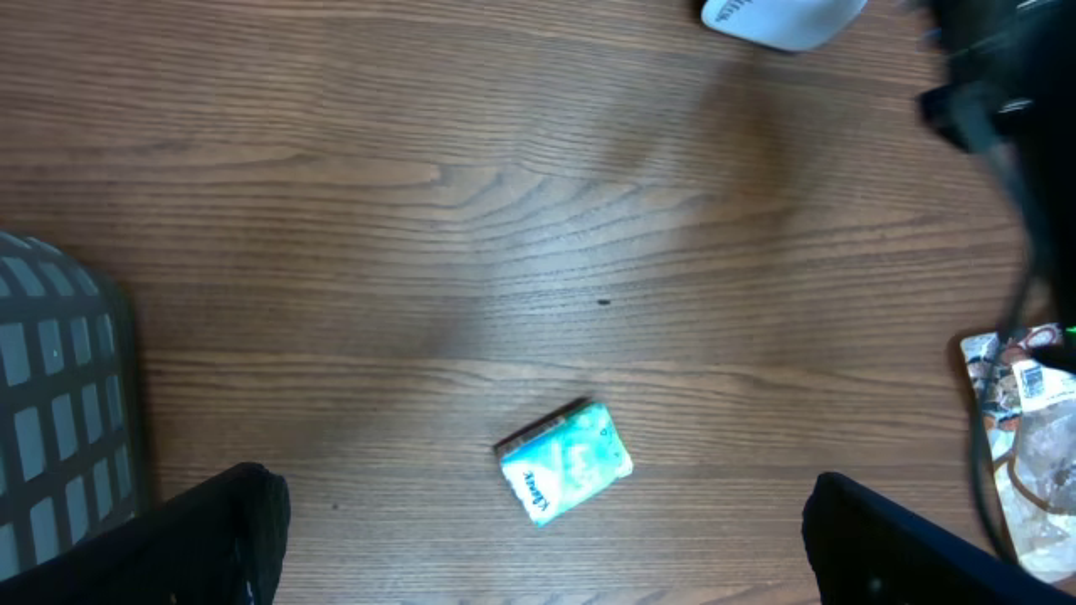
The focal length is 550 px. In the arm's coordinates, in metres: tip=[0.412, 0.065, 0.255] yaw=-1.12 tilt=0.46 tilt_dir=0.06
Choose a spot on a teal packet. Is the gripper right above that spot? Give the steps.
Teal packet: pixel (565, 459)
Where the gripper would land: (464, 340)
Offset right in the image ≈ 0.062 m
Offset up in the image ≈ -0.072 m
Image right, in the arm's axes = (cos(yaw), sin(yaw)) = (cos(-1.12), sin(-1.12)) = (0.436, -0.900)
Image up, in the arm's axes = (-sin(yaw), cos(yaw)) = (0.900, 0.436)
Move = offset right × image right + offset up × image up = 0.062 × (0.436, -0.900) + (-0.072) × (0.900, 0.436) = (-0.038, -0.087) m
Target = tip + move = (0.412, 0.065) + (-0.038, -0.087) = (0.374, -0.022) m
Length of the move = √((-0.038)² + (-0.087)²) = 0.095 m
Lined up (within 0.02 m)? 0.095 ≥ 0.02, so no
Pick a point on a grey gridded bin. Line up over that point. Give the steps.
Grey gridded bin: pixel (73, 469)
Where the gripper would land: (464, 340)
Offset right in the image ≈ -0.169 m
Offset up in the image ≈ -0.044 m
Image right, in the arm's axes = (cos(yaw), sin(yaw)) = (cos(-1.12), sin(-1.12)) = (0.436, -0.900)
Image up, in the arm's axes = (-sin(yaw), cos(yaw)) = (0.900, 0.436)
Move = offset right × image right + offset up × image up = -0.169 × (0.436, -0.900) + (-0.044) × (0.900, 0.436) = (-0.113, 0.133) m
Target = tip + move = (0.412, 0.065) + (-0.113, 0.133) = (0.299, 0.198) m
Length of the move = √((-0.113)² + 0.133²) = 0.175 m
Lined up to begin with (within 0.02 m)? 0.175 ≥ 0.02, so no
